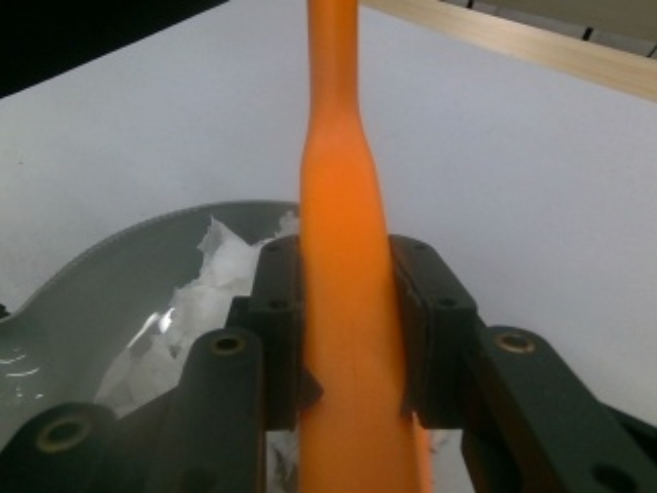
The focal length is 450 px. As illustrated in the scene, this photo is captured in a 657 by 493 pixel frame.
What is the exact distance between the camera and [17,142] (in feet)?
0.964

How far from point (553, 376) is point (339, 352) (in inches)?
1.46

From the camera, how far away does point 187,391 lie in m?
0.059

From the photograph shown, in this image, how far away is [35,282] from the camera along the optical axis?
0.215 m

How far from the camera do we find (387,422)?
0.257 feet

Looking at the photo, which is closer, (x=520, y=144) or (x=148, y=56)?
(x=520, y=144)

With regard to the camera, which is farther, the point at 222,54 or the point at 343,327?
the point at 222,54

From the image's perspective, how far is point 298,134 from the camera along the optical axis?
287 mm

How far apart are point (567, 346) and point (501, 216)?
2.94 inches

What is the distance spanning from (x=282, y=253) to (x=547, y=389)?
0.210 feet

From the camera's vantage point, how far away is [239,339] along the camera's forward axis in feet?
0.234

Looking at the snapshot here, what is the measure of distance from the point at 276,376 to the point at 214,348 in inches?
0.53

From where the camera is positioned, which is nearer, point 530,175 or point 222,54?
point 530,175

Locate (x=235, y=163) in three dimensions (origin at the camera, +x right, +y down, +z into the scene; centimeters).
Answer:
(-5.7, -5.1, 27.0)

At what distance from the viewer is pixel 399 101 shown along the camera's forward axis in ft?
1.012

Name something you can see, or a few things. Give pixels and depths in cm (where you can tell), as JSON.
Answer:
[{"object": "orange handle", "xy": [341, 206]}, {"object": "pan", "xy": [74, 298], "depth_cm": 16.9}, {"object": "scraps", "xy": [212, 272]}]

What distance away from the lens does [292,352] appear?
77 millimetres

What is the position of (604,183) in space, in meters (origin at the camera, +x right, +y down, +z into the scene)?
(0.149, -0.034, 0.249)
